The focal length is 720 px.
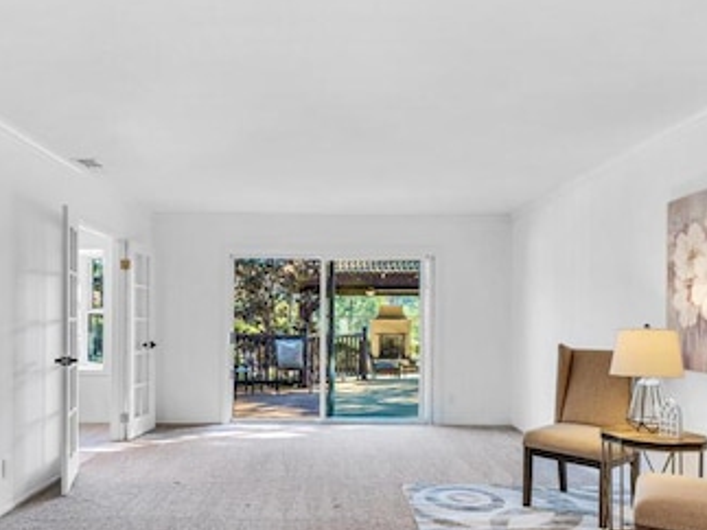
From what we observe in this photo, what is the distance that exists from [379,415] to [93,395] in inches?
134

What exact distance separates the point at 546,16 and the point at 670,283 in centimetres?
214

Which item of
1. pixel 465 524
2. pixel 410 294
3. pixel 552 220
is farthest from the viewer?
pixel 410 294

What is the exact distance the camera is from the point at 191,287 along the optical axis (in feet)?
25.6

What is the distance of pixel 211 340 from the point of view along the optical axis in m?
7.77

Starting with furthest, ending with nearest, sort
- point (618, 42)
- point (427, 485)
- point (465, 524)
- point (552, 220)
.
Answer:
point (552, 220), point (427, 485), point (465, 524), point (618, 42)

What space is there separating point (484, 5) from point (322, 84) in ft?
3.48

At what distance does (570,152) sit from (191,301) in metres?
4.41

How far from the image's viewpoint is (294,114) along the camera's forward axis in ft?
13.4

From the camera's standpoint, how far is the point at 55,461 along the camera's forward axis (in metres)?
5.04

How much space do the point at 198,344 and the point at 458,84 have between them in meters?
5.02

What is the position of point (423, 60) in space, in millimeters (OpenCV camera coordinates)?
(304, -892, 3250)

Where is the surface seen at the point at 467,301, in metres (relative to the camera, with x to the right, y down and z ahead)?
(1.24, 0.41, 7.96)

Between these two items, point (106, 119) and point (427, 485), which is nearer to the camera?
point (106, 119)

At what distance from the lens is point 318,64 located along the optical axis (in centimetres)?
329

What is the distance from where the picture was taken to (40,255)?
4793 millimetres

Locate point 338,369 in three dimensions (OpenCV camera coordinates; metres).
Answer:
(-0.28, 1.89, 12.88)

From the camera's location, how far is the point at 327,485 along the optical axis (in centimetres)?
499

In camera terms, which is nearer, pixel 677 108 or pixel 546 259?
pixel 677 108

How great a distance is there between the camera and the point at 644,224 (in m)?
4.76

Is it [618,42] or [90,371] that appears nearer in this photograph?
[618,42]

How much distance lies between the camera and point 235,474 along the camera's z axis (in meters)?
5.30

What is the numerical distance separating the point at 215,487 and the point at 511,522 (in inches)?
79.8
